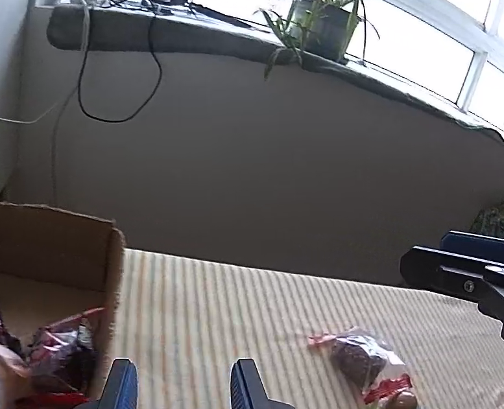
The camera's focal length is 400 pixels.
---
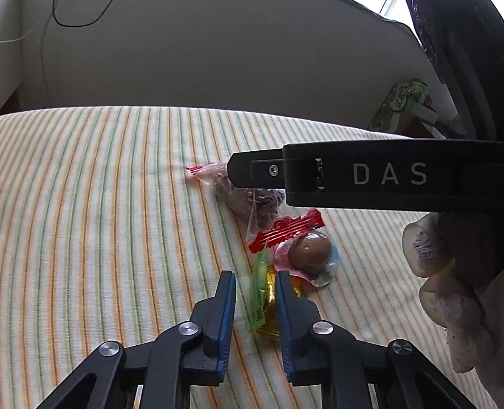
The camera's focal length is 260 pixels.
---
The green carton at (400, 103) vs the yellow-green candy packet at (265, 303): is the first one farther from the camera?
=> Yes.
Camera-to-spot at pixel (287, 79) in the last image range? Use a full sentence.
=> The spot at pixel (287, 79) in the last image sits about 644 mm away.
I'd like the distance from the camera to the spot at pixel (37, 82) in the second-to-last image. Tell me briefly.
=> About 601 mm.
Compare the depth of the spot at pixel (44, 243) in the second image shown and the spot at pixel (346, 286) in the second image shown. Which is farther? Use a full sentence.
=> I think the spot at pixel (346, 286) in the second image shown.
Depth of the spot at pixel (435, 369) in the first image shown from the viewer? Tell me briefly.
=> 347 mm, roughly.
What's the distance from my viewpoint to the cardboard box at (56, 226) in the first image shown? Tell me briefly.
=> It's roughly 271 mm from the lens.
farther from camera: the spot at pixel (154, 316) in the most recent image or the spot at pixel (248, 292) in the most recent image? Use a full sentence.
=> The spot at pixel (248, 292) in the most recent image is the farther one.
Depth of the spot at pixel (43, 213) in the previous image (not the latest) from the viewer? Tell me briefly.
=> Roughly 266 mm from the viewpoint.
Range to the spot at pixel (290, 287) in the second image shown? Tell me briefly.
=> Maybe 106 mm.
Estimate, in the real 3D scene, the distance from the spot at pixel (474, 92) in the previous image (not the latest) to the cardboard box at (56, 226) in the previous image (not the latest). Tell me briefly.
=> Just about 1904 mm.
